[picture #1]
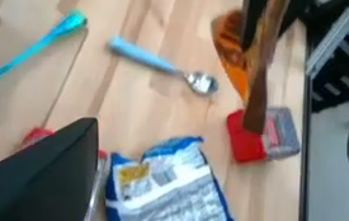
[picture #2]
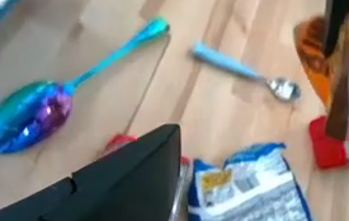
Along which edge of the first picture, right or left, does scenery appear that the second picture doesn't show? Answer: Right
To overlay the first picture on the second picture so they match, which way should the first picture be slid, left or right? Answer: Right
